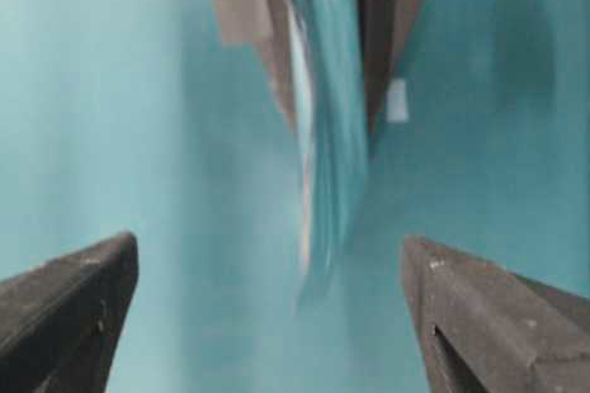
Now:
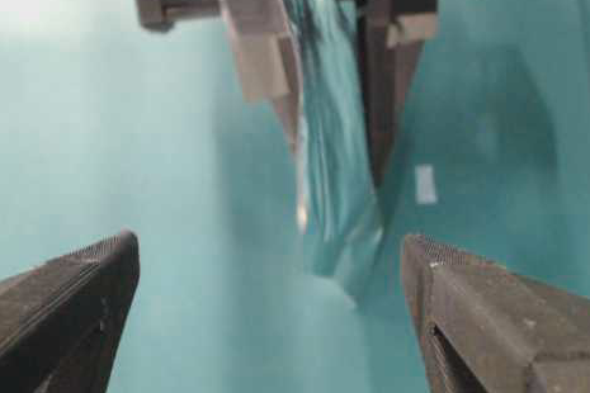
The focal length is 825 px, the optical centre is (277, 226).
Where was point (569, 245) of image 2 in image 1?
[559, 177]
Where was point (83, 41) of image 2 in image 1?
out of view
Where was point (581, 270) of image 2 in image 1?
[569, 204]
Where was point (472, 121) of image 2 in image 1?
[467, 39]
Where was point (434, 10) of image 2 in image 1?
out of view
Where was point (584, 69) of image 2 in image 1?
out of view
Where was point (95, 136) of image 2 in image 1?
[52, 48]
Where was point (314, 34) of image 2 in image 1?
[309, 8]
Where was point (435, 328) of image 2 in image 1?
on the gripper
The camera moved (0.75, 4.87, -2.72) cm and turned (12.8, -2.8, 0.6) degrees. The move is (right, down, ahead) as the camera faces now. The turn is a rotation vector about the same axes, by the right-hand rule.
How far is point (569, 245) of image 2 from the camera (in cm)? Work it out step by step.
Match in image 1: (559, 177)
Lens distortion: small
With the camera's turn undone = (559, 177) rotated by (-12.8, 2.8, -0.6) degrees = (609, 360)
Shift in y = 360 - 245 = 115 px
Pixels from centre = 360 - 226 = 134 px
Depth = (focal length × move down - pixels from centre × move ahead) / shift = (825 × 4.87 - 134 × (-2.72)) / 115 = (4017.75 - (-364.48)) / 115 = 4382.23 / 115 = 38.1 cm
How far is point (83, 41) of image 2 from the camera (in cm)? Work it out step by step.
Match in image 1: out of view, so can't triangulate
Depth by eye ≈ 40.7 cm
